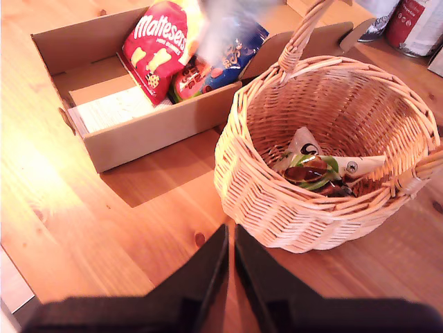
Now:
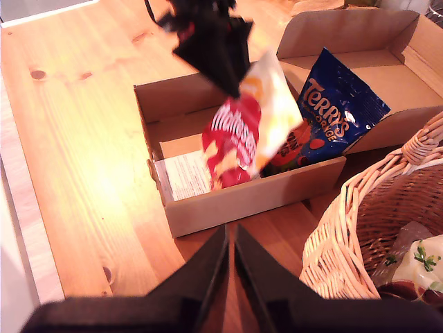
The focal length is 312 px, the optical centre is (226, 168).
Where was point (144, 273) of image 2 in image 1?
[76, 208]
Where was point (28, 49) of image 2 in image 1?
out of view
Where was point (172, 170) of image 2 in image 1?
[86, 115]
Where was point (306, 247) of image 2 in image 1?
[215, 152]
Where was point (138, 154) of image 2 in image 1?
[47, 106]
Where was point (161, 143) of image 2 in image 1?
[71, 92]
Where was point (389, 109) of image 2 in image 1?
[268, 33]
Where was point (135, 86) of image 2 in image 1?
[32, 35]
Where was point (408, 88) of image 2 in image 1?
[290, 23]
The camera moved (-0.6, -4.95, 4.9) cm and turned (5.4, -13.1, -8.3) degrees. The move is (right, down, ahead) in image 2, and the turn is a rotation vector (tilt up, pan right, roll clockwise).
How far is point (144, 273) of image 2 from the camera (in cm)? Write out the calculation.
Same point in image 1: (76, 208)
Lens distortion: small
Corrected for the turn = (76, 208) rotated by (-5.4, 13.1, 8.3) degrees = (149, 218)
Parallax in y = 218 - 273 = -55 px
Pixels from centre = 218 - 168 = 50 px
Depth = (focal length · move down - pixels from centre · move ahead) / parallax = (312 · (-4.95) - 50 · 4.9) / (-55) = (-1544.4 - 245) / (-55) = -1789.4 / (-55) = 32.5 cm
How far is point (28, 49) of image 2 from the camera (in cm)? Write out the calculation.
Same point in image 1: out of view, so can't triangulate
Estimated depth ≈ 60.7 cm
